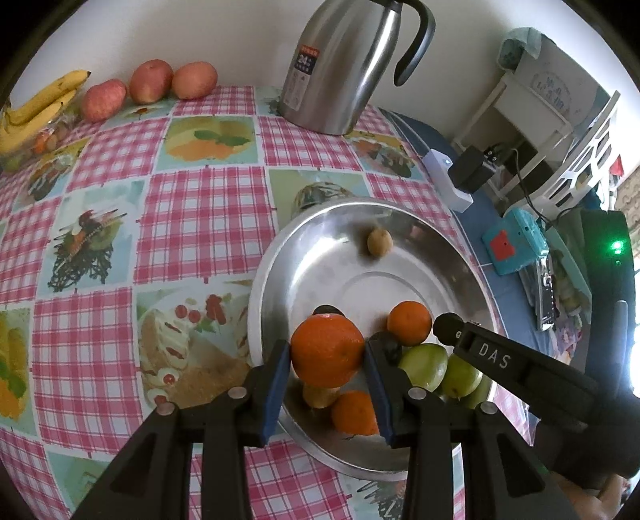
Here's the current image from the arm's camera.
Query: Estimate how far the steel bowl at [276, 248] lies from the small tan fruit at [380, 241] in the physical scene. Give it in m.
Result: About 0.100 m.
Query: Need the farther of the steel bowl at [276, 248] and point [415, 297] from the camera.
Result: Point [415, 297].
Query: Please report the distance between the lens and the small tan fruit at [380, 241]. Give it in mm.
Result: About 217 mm.
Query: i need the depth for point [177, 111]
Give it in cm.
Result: About 23.8 cm.
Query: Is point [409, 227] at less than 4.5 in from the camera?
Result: No.
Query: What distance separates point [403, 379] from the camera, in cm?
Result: About 8.1 cm.
